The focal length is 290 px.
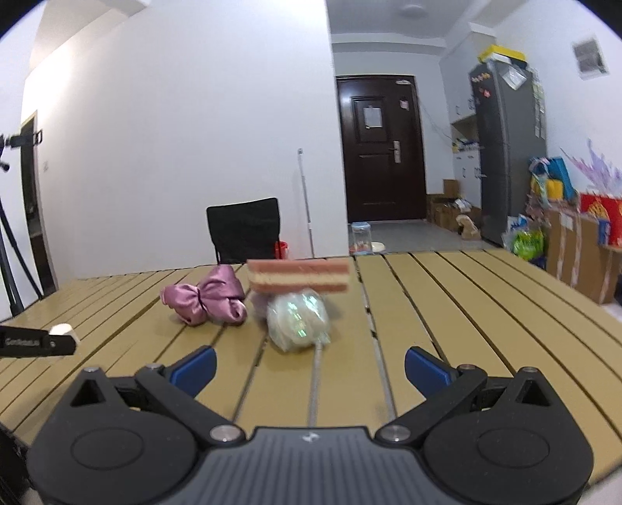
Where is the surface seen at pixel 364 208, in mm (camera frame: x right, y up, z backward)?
(741, 1020, -3927)

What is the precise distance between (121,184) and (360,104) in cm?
323.2

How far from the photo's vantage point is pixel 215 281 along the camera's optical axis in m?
0.350

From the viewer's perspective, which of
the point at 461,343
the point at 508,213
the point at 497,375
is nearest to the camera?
the point at 497,375

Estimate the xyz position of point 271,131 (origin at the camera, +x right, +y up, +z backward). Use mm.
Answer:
(-250, 914, -1587)

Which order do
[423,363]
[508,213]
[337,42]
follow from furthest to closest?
[337,42] > [508,213] > [423,363]

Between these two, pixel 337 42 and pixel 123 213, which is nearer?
pixel 123 213

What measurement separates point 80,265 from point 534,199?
13.097ft

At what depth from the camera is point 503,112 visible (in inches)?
69.62

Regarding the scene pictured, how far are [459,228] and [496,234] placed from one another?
665 millimetres

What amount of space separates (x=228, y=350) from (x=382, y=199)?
3.926 m

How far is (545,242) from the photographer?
1.751 m

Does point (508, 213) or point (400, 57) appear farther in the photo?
point (400, 57)

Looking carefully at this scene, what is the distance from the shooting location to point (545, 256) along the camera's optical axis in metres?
1.740

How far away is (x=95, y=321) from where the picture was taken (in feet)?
1.275

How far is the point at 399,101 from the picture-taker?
11.094 ft

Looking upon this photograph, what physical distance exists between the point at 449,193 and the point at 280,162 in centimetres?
299.3

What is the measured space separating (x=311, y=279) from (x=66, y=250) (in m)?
2.852

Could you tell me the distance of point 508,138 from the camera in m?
1.845

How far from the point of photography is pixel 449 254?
559 mm

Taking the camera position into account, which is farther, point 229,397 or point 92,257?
point 92,257

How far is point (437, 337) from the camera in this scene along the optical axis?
279mm

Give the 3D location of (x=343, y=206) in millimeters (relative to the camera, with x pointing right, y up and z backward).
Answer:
(189, 451, -1720)
